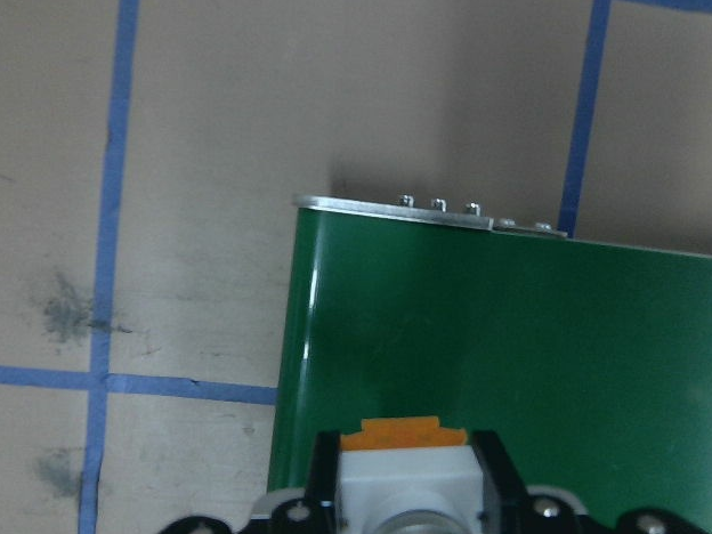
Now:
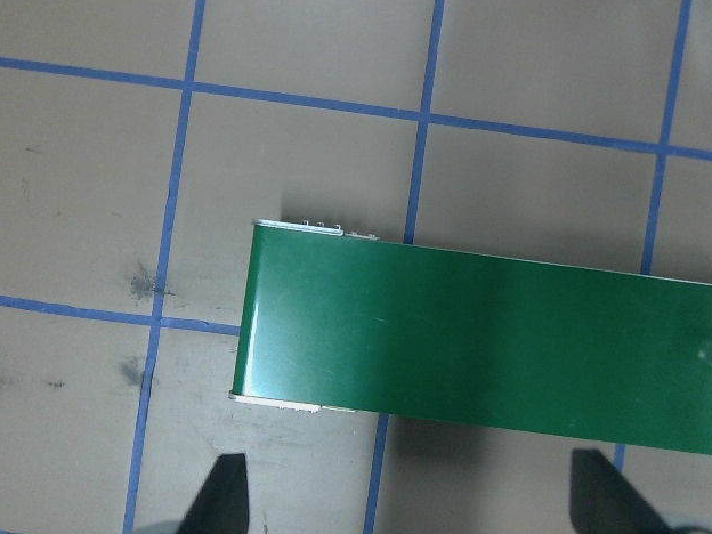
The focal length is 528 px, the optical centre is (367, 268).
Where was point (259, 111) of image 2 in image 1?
out of view
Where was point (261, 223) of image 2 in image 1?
[316, 204]
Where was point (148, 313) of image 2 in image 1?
[83, 367]
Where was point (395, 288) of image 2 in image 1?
[596, 336]
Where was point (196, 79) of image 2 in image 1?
out of view
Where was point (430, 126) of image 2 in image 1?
[614, 5]
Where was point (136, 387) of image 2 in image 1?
[69, 500]
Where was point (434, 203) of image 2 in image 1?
[614, 155]
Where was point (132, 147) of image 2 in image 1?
[28, 41]
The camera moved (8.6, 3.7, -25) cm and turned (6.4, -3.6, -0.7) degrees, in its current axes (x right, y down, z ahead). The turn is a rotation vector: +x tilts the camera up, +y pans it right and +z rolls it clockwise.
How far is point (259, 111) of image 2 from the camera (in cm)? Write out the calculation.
Match in image 1: out of view, so can't triangulate
Estimated depth ~ 53.4 cm
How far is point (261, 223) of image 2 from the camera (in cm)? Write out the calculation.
Match in image 1: (316, 204)
Lens distortion: small
Without the rotation = (316, 204) rotated by (-6.4, 3.6, 0.7) degrees = (350, 263)
Parallax in x = 350 - 261 = 89 px
Pixels from centre = 350 - 367 = -17 px
Depth = (focal length * move right - pixels from centre * move ahead) / parallax = (528 * 8.6 - (-17) * (-25)) / 89 = (4540.8 - 425) / 89 = 4115.8 / 89 = 46.2 cm
